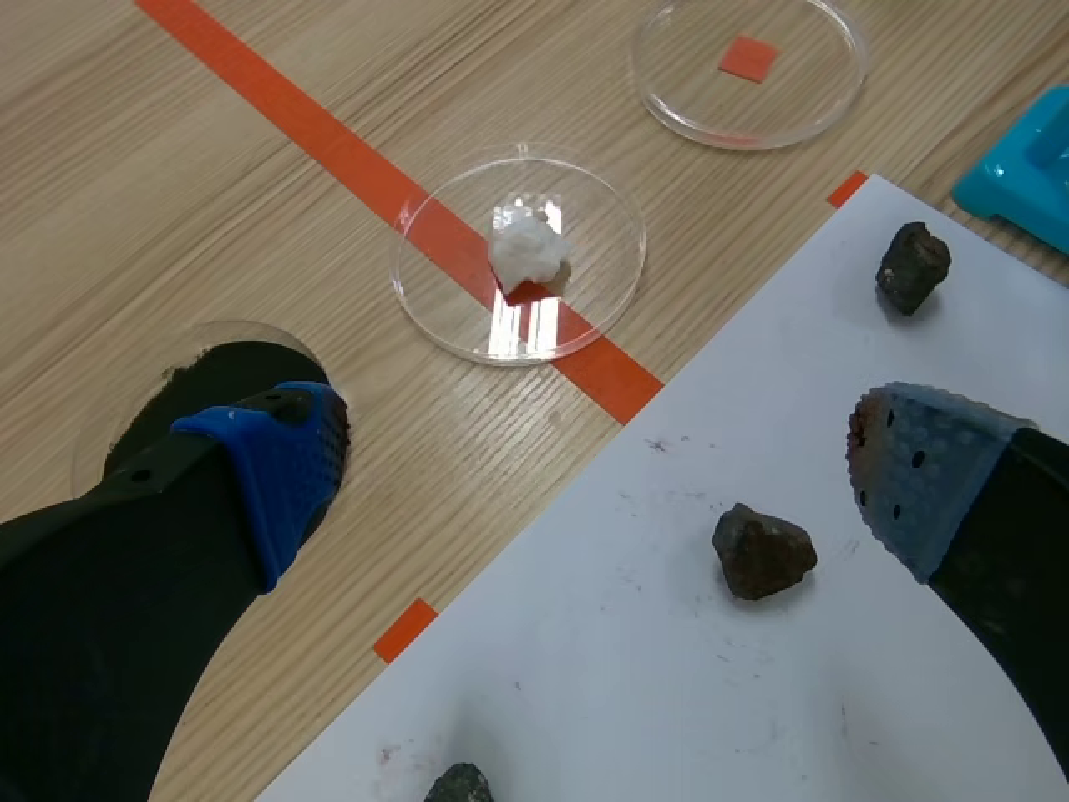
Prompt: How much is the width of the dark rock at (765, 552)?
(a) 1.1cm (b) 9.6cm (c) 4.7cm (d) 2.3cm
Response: d

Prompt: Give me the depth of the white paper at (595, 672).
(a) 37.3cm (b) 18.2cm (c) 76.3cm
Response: b

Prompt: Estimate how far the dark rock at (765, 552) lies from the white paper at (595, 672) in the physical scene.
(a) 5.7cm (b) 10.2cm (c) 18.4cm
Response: a

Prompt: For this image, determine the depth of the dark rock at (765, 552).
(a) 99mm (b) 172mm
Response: b

